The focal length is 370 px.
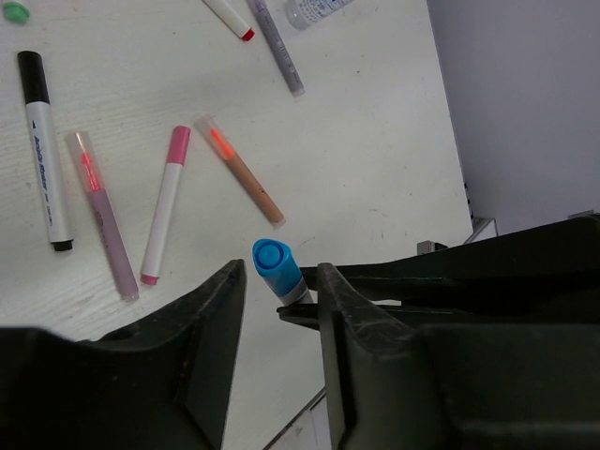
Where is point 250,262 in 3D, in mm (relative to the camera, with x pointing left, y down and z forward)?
(38, 31, 334)

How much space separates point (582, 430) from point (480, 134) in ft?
2.17

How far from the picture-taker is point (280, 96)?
1.155ft

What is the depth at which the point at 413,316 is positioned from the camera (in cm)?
14.4

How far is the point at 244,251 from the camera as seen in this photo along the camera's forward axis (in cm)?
32.9

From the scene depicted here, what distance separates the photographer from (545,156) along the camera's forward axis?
21.75 inches

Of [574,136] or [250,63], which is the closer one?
[250,63]

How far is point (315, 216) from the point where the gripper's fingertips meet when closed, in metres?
0.24

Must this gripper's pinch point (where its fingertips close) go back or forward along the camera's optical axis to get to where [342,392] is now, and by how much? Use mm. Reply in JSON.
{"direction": "back", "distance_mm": 78}

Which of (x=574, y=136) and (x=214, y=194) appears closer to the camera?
(x=214, y=194)

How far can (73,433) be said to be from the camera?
0.143ft

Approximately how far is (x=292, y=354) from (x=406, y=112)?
1.114 feet

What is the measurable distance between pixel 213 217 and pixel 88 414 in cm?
26.8

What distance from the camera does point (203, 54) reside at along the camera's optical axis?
300mm

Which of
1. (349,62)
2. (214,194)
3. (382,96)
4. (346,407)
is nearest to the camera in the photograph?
(346,407)

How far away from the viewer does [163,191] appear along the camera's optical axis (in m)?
0.28

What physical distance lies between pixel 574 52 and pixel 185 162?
52.1cm

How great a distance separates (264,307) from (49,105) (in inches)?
9.00

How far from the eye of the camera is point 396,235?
0.48 metres

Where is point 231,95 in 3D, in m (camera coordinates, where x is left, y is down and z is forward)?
(0.053, -0.115, 0.317)

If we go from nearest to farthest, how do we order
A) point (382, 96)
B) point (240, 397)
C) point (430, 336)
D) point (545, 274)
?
point (430, 336)
point (545, 274)
point (240, 397)
point (382, 96)

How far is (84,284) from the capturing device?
9.75 inches

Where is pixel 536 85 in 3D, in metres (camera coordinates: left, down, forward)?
(-0.348, -0.204, 0.519)

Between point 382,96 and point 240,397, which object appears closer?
point 240,397

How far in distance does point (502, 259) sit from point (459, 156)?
0.56 metres

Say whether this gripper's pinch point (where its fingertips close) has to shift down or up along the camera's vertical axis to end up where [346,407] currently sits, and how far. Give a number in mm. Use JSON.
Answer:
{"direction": "down", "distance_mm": 17}

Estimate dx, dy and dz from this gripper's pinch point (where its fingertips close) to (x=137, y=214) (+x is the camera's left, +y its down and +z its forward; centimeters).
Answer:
(10.9, -2.7, 12.0)
